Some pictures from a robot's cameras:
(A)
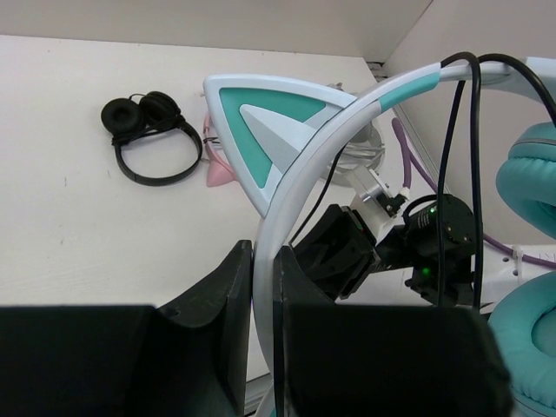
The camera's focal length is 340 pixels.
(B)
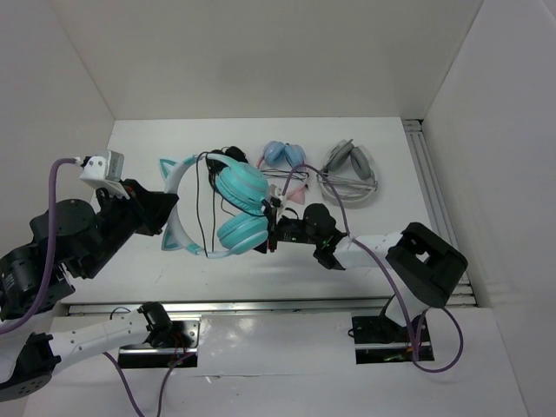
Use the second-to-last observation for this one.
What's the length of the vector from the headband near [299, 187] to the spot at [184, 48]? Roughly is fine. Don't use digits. Seventy-seven centimetres.
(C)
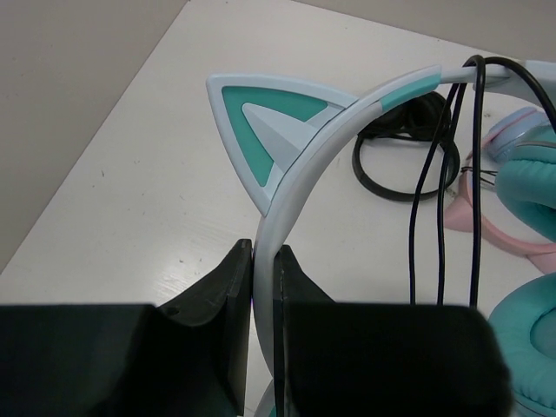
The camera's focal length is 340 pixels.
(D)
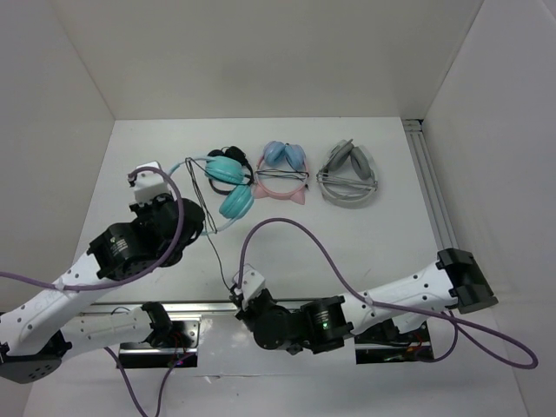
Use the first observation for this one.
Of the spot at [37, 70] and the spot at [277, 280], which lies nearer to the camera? The spot at [277, 280].
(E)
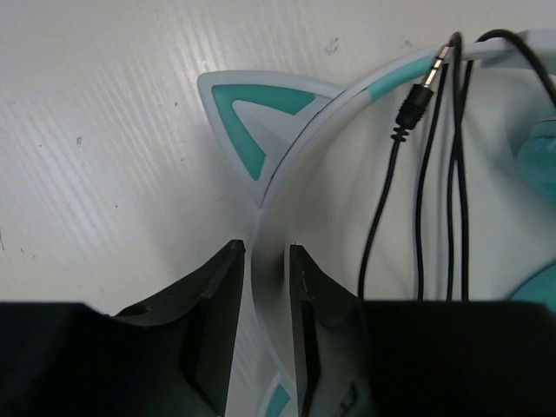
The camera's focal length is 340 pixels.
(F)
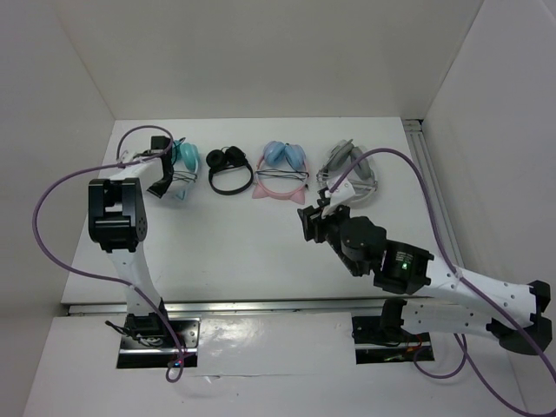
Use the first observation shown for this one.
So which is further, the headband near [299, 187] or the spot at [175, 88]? The spot at [175, 88].
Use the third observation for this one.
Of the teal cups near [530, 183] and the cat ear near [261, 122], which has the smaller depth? The cat ear.
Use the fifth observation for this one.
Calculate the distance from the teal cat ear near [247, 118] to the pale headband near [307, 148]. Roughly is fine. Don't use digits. Two centimetres.
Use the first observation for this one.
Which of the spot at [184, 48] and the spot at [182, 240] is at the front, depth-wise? The spot at [182, 240].
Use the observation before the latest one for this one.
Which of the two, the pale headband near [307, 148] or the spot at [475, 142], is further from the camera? The spot at [475, 142].
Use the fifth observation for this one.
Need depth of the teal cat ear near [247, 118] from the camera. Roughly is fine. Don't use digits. Twelve centimetres.
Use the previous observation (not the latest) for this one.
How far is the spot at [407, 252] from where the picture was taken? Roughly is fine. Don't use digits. Seventeen centimetres.
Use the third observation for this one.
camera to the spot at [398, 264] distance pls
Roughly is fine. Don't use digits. Forty-five centimetres.
